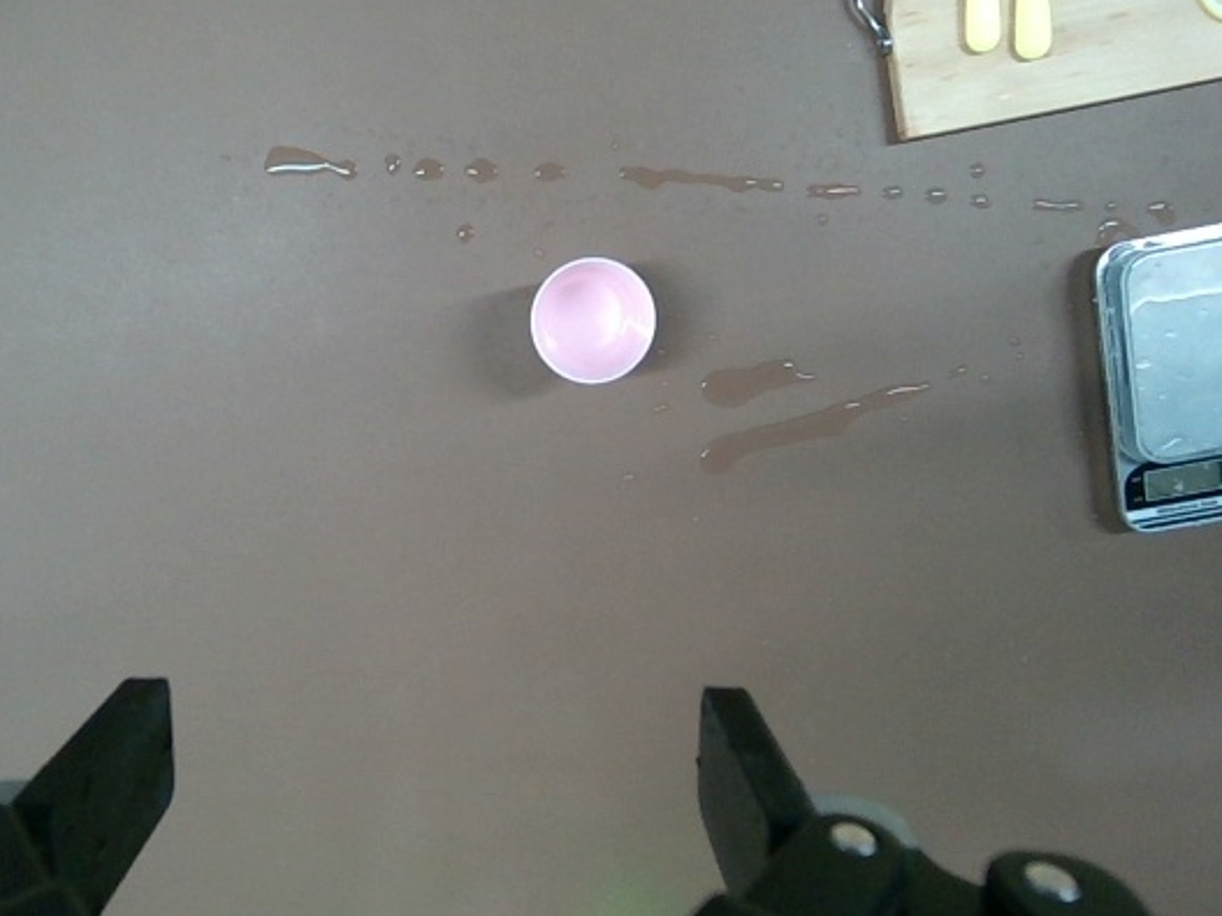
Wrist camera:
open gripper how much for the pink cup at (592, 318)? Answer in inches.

3.2

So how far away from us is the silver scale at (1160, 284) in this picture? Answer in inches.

22.9

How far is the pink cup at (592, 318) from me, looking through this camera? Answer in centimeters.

60.8

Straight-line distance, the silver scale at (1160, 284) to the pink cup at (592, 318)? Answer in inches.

14.6

